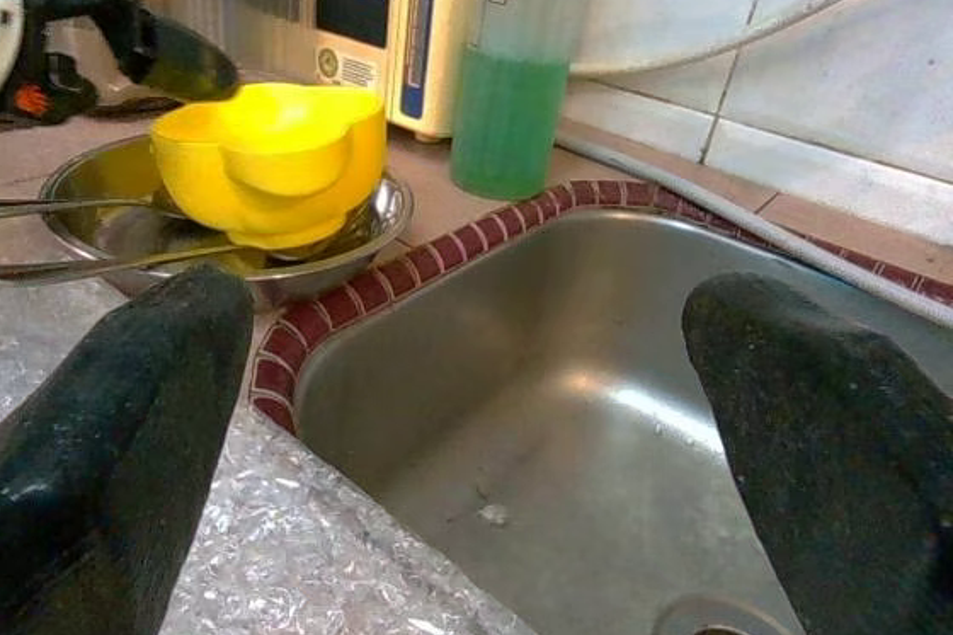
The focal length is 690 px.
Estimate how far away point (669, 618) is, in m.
0.357
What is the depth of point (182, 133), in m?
0.295
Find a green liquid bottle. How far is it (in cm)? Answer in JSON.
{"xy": [526, 31], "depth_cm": 35.9}
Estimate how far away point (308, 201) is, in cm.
28.3
